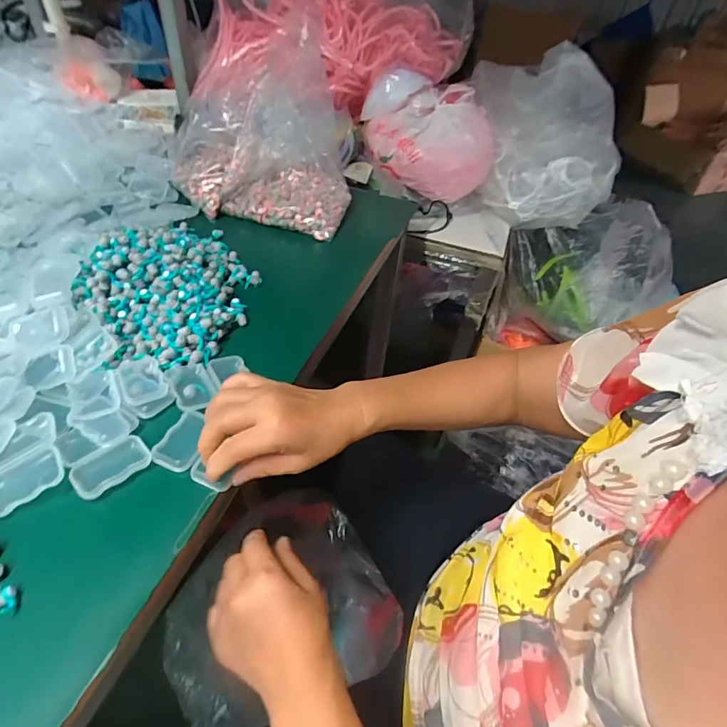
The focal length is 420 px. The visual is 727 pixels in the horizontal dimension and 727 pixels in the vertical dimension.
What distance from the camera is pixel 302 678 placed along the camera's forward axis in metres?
0.277

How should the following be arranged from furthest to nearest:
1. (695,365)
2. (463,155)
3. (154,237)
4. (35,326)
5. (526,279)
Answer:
(526,279) > (463,155) > (154,237) > (35,326) > (695,365)

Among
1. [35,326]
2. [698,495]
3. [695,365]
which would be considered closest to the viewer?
[698,495]

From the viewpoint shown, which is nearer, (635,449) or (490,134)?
(635,449)

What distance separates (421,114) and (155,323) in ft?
1.968

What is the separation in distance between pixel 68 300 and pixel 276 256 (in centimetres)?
33.9

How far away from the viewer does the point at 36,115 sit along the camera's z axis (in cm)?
66.9

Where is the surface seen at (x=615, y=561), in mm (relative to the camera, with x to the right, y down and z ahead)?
(131, 103, 217)

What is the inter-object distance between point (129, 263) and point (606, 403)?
488 millimetres

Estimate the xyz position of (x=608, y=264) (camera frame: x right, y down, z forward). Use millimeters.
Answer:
(484, -197, 828)

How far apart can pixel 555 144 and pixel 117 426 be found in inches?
35.26

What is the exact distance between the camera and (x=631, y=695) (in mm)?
191

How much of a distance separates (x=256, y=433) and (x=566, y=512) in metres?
0.220

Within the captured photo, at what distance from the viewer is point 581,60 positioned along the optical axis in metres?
0.765

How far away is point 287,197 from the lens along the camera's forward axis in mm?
671

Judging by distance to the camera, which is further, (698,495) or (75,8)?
(75,8)

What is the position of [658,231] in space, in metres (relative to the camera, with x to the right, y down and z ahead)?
(0.590, -0.263, 0.839)

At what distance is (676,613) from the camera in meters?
0.186

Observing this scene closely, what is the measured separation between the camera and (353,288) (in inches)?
32.57

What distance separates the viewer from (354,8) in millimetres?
722

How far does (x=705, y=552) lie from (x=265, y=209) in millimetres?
633

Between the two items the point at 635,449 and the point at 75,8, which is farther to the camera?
the point at 75,8

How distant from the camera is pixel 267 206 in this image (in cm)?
64.1
